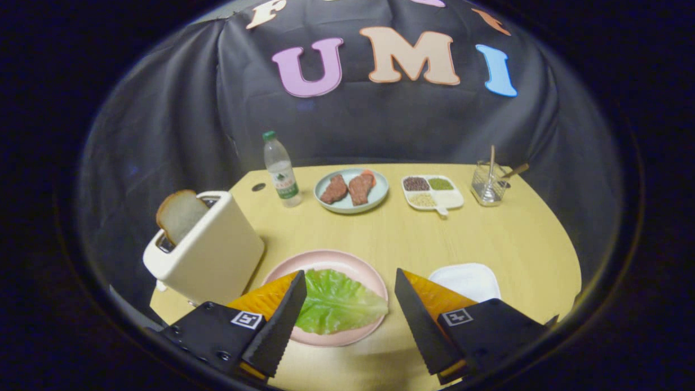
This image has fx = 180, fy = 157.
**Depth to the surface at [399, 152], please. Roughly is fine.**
Around 30 in.

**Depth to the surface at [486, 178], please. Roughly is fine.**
Around 16 in.

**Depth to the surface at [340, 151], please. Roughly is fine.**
Around 32 in.

